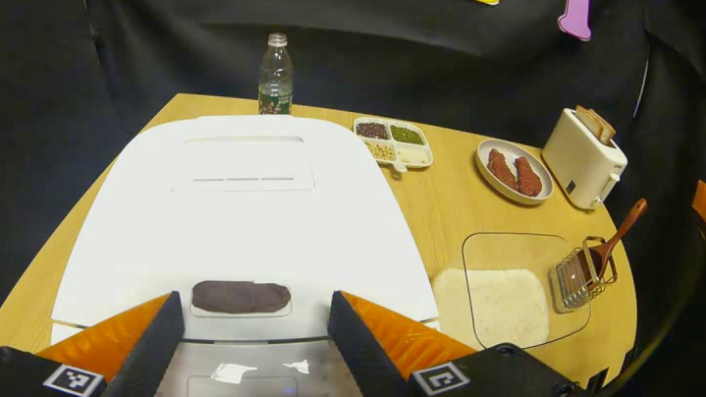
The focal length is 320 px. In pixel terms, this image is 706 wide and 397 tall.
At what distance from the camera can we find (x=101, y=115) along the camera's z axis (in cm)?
61.0

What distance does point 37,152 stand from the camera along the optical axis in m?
0.442

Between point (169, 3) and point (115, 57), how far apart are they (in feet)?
0.748

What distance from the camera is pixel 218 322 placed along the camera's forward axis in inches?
5.68

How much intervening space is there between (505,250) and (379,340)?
1.208ft

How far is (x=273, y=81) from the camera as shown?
0.441 meters

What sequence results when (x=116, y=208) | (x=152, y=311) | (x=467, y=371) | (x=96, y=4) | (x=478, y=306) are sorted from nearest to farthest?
1. (x=467, y=371)
2. (x=152, y=311)
3. (x=116, y=208)
4. (x=478, y=306)
5. (x=96, y=4)

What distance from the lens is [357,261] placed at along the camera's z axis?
7.50 inches

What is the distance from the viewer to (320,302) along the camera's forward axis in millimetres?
167

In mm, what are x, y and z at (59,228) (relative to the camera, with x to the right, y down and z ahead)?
(-402, 62, 295)

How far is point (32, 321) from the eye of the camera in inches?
7.41

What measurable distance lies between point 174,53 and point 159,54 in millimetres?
43

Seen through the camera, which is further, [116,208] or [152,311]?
[116,208]

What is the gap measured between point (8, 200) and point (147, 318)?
0.729 metres

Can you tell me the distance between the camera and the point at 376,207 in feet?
0.743

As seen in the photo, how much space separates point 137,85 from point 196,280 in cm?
75.9

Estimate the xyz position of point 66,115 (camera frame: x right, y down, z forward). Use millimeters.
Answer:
(-679, -224, 495)

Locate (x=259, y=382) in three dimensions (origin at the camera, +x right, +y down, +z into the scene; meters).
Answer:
(-0.039, 0.109, 0.131)

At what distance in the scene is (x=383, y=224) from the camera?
0.707ft

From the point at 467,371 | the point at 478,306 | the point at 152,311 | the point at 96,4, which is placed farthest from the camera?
the point at 96,4

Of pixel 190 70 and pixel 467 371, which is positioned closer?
pixel 467 371

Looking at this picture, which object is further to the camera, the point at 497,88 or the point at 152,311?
the point at 497,88

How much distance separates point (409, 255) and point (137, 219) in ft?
0.601
